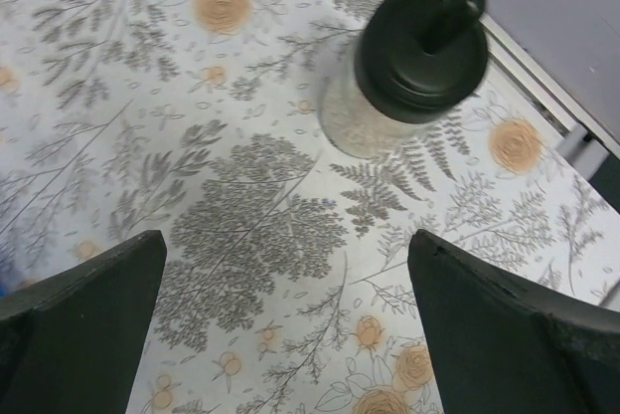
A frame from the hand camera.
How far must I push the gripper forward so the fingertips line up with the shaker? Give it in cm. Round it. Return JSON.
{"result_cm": 9}
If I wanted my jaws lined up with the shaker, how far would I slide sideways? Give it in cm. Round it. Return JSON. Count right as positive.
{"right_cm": 6}
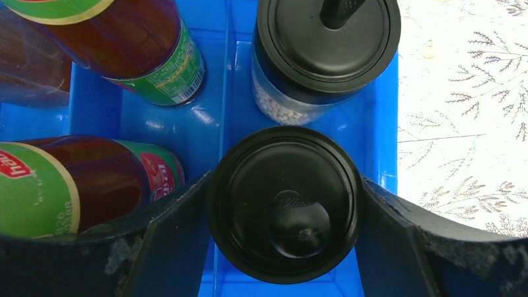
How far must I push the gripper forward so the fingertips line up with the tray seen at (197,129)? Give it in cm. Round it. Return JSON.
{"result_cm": 6}
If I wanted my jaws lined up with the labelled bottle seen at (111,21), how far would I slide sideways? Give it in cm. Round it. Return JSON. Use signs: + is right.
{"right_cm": -6}
